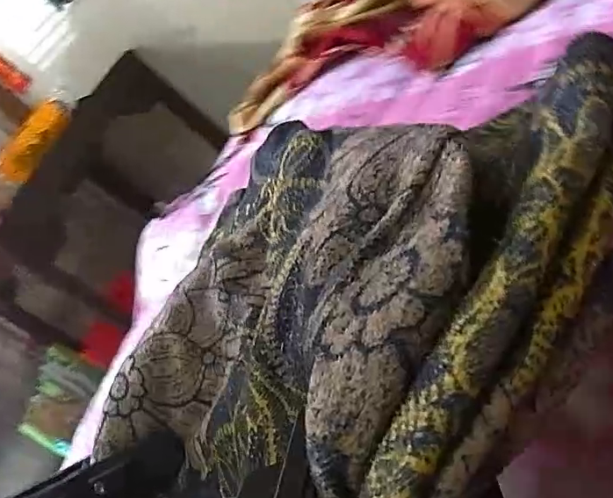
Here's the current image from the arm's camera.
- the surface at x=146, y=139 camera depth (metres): 2.08
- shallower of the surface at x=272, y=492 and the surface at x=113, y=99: surface at x=272, y=492
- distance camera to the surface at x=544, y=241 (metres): 0.08
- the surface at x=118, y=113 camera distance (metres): 1.77
